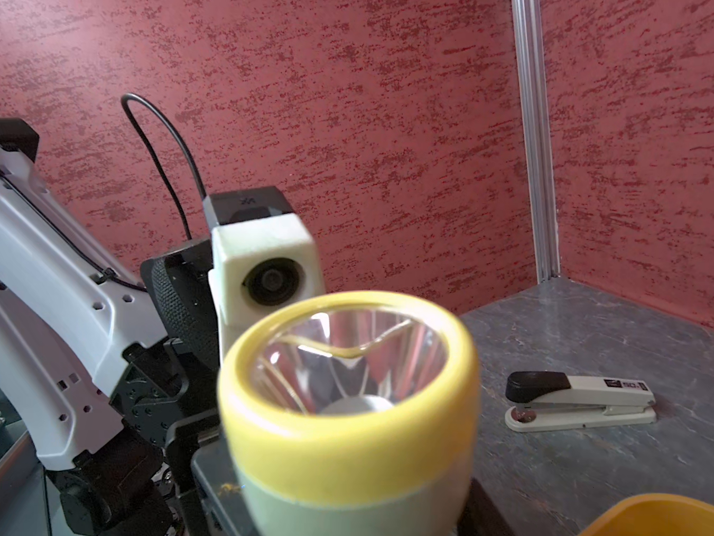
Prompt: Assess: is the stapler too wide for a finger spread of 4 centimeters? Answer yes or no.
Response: Yes

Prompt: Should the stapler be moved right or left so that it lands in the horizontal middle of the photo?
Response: Left

